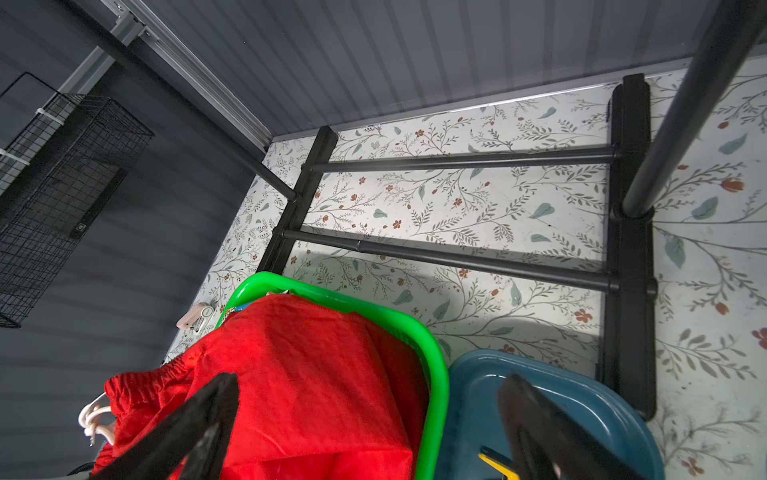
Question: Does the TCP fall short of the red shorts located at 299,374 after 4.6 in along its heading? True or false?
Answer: false

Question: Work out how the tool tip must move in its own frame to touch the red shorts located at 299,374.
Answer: left 6 cm, down 10 cm, forward 9 cm

